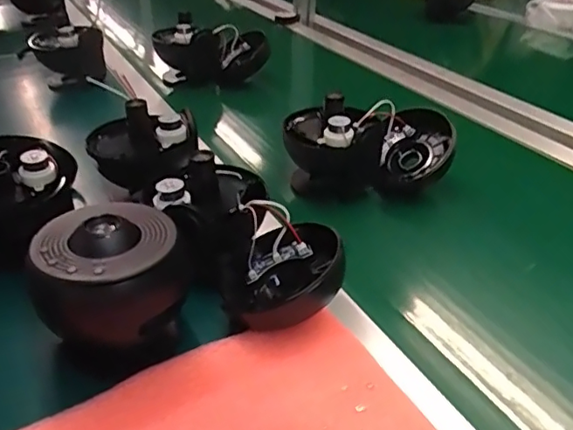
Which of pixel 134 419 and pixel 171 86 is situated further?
pixel 171 86

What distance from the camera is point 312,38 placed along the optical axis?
1.23 m

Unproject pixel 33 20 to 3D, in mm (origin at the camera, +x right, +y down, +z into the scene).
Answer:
(-571, -438, 1233)

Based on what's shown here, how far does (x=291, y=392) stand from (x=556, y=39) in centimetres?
114.7

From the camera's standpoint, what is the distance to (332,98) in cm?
60.2

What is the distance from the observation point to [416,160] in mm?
662

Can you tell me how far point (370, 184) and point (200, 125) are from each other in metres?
0.47

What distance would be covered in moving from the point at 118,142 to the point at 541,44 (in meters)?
1.03

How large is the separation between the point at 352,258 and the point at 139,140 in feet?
0.99

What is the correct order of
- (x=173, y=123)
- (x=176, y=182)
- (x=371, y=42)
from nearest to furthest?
(x=176, y=182)
(x=173, y=123)
(x=371, y=42)

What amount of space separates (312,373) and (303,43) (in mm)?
990

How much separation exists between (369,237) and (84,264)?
398mm

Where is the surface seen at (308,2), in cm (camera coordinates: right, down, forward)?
(4.7, -45.5, 118.9)

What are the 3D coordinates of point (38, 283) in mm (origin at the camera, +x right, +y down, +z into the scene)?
(-172, 48, 375)

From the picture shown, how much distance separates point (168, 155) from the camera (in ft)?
1.91

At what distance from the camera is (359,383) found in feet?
1.33

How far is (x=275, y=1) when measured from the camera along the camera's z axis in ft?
5.08

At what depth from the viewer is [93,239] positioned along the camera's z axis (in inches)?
14.81

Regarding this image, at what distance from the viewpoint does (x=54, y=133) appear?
2.676ft

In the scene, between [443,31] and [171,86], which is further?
[443,31]

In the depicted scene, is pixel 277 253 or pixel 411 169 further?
pixel 411 169

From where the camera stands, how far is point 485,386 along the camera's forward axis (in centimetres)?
42.2

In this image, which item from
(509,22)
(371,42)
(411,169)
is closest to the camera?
(411,169)
